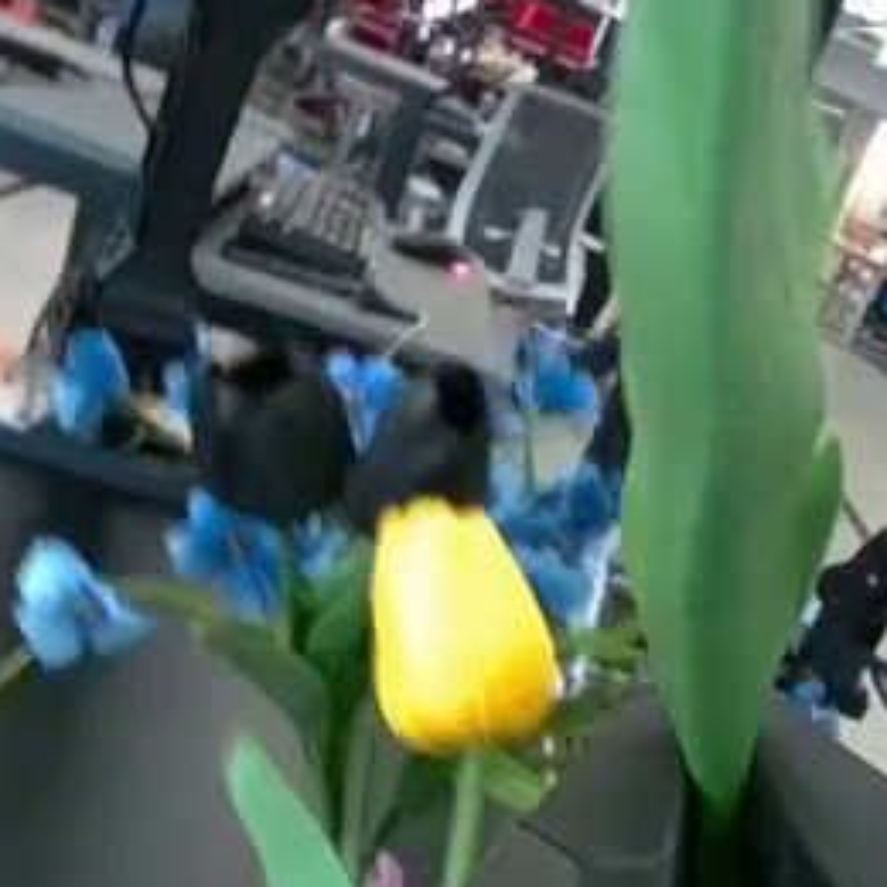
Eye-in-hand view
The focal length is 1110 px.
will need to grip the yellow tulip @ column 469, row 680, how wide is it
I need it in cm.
3.1 cm
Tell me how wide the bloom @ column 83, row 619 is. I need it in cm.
2.9 cm
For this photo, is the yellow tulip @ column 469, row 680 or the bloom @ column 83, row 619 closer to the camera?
the yellow tulip
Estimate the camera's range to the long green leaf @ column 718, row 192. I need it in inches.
2.8 in
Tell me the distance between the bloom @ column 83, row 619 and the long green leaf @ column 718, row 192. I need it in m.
0.242 m
